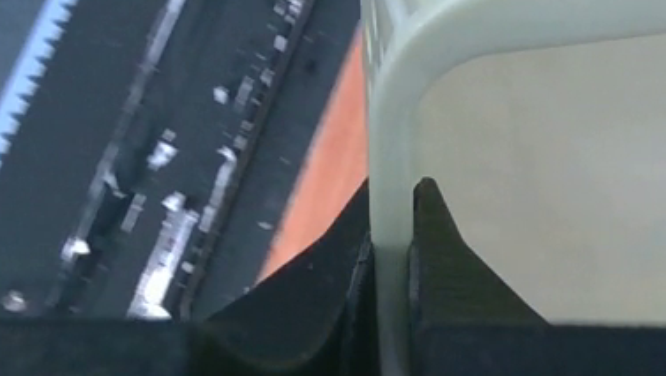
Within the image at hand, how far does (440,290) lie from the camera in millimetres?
92

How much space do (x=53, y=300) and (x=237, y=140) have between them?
4.86 inches

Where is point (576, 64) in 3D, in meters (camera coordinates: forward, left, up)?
(0.173, -0.058, 0.029)

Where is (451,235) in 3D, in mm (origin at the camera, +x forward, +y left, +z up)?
(113, -18, -7)

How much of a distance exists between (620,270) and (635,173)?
0.036m

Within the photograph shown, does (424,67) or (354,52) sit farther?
(354,52)

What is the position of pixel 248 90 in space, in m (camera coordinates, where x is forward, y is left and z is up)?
(0.424, 0.045, 0.054)

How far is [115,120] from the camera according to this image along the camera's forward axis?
0.425 meters

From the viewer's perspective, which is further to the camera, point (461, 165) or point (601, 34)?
point (461, 165)

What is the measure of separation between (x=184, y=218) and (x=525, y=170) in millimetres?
265

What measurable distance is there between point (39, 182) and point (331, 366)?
389 mm

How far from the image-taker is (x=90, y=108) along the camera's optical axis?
0.426m

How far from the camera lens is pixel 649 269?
221 mm

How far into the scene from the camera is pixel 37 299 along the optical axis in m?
0.422

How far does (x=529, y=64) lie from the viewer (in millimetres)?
171

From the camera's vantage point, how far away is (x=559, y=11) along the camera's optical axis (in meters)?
0.090

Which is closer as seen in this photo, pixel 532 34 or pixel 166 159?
pixel 532 34

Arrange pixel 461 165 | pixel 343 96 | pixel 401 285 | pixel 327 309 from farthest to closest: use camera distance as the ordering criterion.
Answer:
pixel 343 96 → pixel 461 165 → pixel 401 285 → pixel 327 309

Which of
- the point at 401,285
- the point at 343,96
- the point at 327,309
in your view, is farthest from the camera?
the point at 343,96

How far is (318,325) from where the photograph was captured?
8.2 centimetres

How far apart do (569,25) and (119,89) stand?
365 millimetres

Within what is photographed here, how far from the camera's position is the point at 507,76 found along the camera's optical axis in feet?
0.566

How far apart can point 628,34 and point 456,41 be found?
0.91 inches
